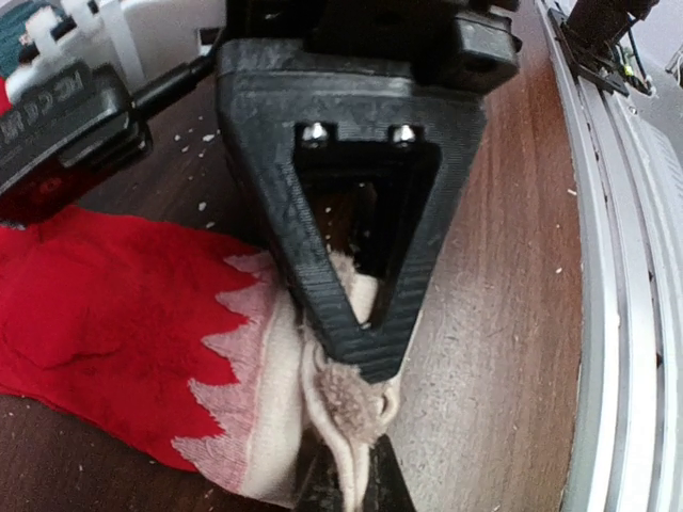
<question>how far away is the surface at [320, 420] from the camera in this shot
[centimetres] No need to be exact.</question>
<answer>8 centimetres</answer>
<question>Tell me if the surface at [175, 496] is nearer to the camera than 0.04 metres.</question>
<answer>no</answer>
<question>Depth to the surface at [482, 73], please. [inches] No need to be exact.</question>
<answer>3 inches</answer>
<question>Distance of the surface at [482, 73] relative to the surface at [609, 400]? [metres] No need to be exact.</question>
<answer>0.13 metres</answer>
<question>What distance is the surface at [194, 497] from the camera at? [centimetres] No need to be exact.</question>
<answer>8 centimetres</answer>
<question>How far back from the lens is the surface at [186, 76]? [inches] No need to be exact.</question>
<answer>3 inches</answer>
